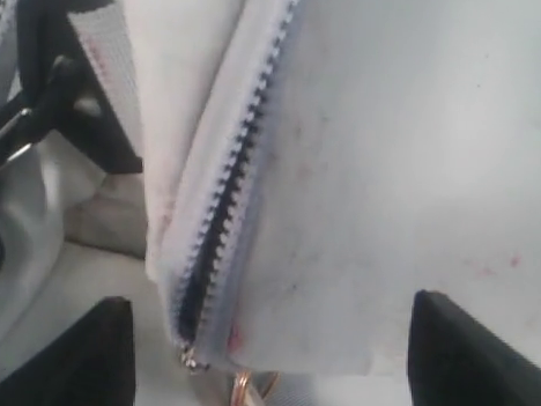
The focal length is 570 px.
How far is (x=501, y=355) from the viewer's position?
0.301 ft

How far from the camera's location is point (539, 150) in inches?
7.89

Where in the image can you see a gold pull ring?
(251,395)

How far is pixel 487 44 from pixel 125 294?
0.479ft

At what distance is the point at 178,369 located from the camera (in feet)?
0.669

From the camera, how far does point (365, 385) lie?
0.249 metres

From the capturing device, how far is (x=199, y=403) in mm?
208

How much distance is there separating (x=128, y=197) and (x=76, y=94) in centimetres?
4.9

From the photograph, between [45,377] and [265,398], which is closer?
[45,377]

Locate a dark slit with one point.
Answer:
(209, 244)

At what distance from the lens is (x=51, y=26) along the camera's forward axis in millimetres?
134

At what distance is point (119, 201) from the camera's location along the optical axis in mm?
184

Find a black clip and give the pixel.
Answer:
[0, 147]

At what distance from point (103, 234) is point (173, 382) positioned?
5.8 cm

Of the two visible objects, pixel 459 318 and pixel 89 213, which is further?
pixel 89 213

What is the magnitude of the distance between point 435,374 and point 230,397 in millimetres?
124

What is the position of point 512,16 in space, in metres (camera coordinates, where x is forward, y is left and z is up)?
(0.190, -0.081, 0.062)

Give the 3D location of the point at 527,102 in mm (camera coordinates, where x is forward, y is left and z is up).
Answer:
(196, -88, 35)

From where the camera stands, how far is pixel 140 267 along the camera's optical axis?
0.191 m
